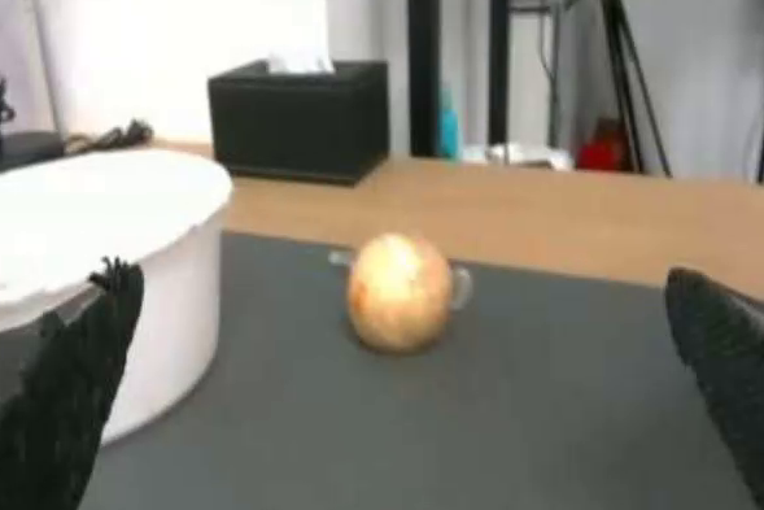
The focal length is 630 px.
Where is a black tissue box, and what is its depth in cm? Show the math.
Location: (298, 121)
Opposite edges: (209, 118), (388, 118)
Size in pixels = 388 - 209 = 179 px
True size ≈ 22.6 cm
Depth = focal length · true size / size in pixels = 630 · 22.6 / 179 = 79.5 cm
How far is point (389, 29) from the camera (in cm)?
101.6
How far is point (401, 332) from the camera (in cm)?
43.4
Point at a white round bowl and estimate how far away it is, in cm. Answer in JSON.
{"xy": [43, 247], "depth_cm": 50.2}
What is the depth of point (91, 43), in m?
1.003
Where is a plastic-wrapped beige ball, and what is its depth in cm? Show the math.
Location: (398, 293)
Opposite edges: (347, 283), (454, 306)
Size in pixels = √((454 - 347)² + (306 - 283)²) = 109 px
True size ≈ 7.7 cm
Depth = focal length · true size / size in pixels = 630 · 7.7 / 109 = 44.5 cm
